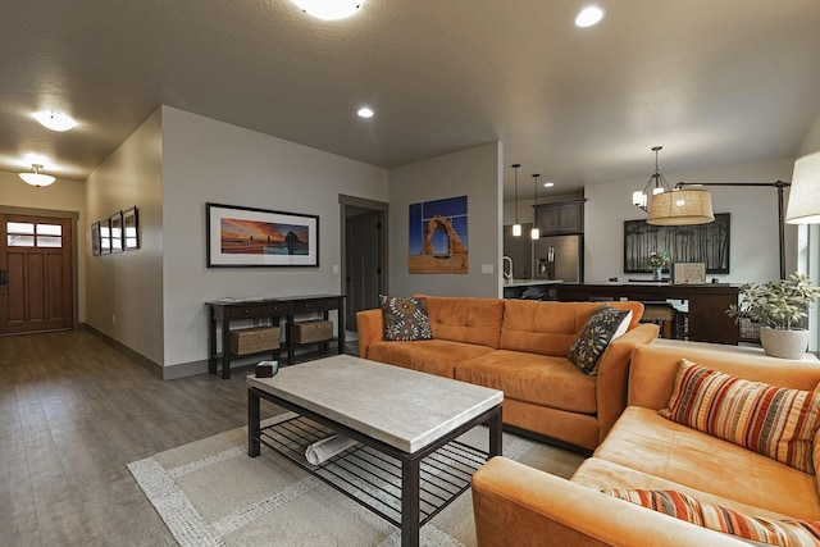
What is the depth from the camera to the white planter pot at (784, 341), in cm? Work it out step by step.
Edge pixels: (760, 341), (808, 344)
Actual size across the line of sight ≈ 24.5 cm
Size in the image = √((808 - 760)² + (344 - 341)²) = 48 px
Focal length ≈ 370 px
Depth = focal length · actual size / size in the image = 370 · 24.5 / 48 = 188.9 cm
